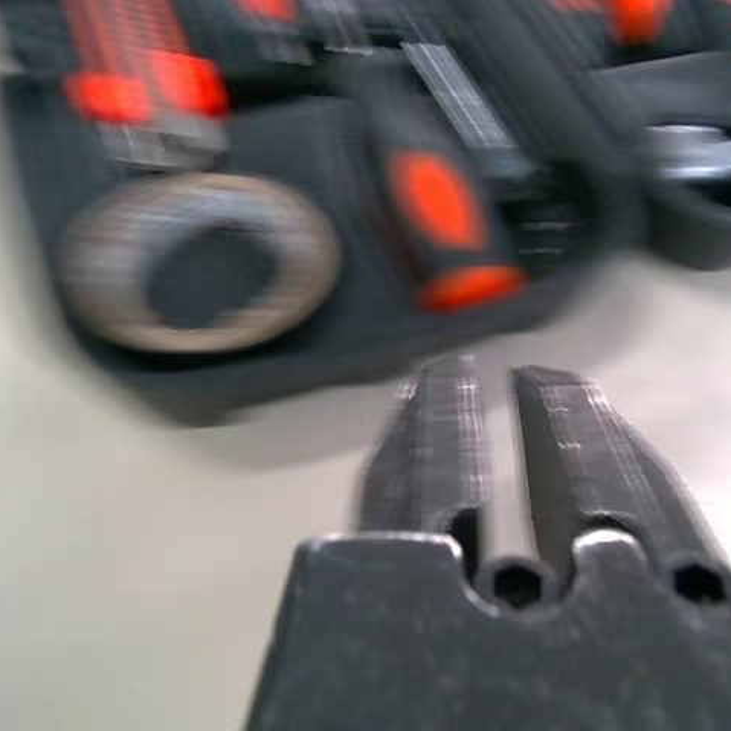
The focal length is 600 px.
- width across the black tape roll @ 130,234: 5.9 cm
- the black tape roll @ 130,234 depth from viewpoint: 13.6 cm
